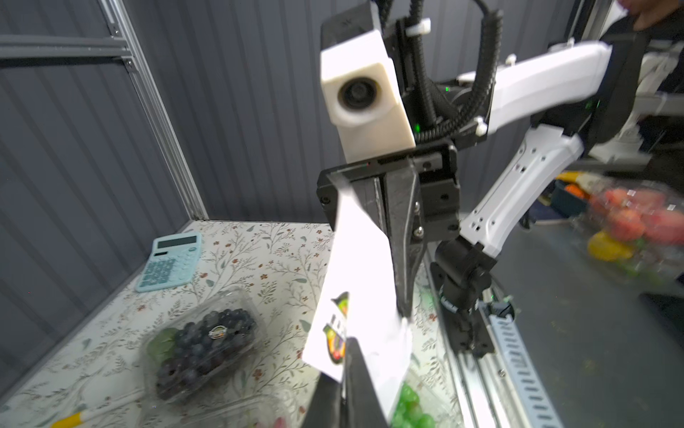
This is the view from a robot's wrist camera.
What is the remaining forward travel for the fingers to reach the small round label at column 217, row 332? Approx. 7.9 in.
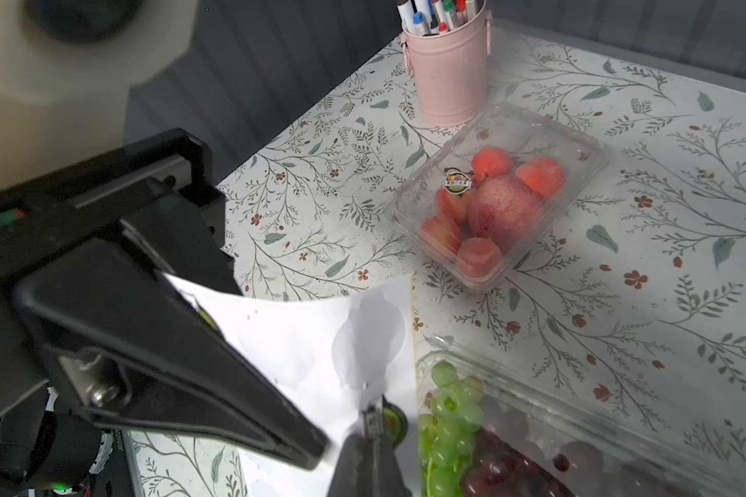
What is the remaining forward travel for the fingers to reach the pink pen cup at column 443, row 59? Approx. 15.2 in.
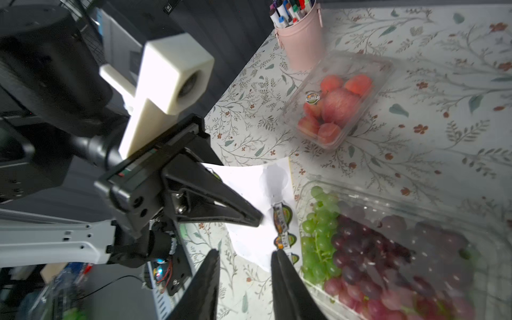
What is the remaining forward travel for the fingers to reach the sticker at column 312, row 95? Approx. 11.2 in.
